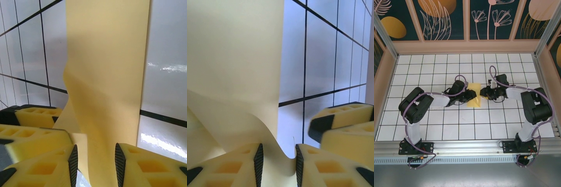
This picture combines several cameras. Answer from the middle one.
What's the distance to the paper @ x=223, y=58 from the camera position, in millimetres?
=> It's about 94 millimetres away.
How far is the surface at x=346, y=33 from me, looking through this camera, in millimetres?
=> The depth is 288 millimetres.
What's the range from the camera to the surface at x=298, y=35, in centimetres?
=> Roughly 15.9 centimetres from the viewpoint.
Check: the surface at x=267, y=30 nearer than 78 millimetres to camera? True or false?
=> false
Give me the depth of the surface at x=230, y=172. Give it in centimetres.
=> Somewhere near 7.0 centimetres.
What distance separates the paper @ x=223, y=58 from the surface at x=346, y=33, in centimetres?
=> I get 26.7 centimetres.
